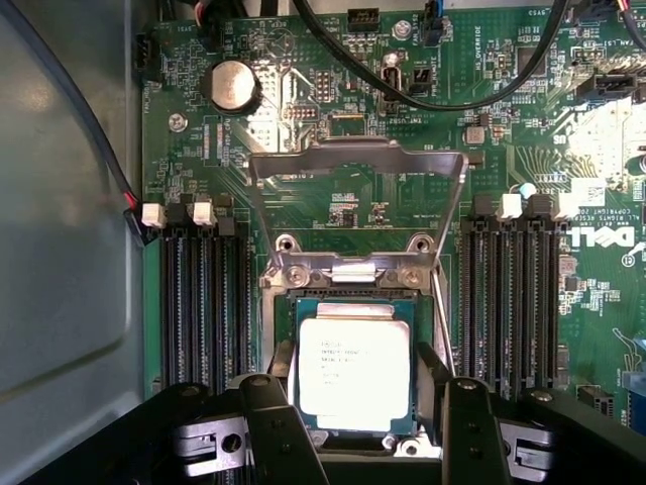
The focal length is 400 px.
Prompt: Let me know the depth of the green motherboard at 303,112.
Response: 166 millimeters.

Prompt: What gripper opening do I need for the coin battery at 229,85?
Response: 21 millimeters.

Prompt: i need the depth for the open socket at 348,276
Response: 160 millimeters.

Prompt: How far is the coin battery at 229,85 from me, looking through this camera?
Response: 163 millimeters.

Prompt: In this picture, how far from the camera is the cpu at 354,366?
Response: 148 millimeters.

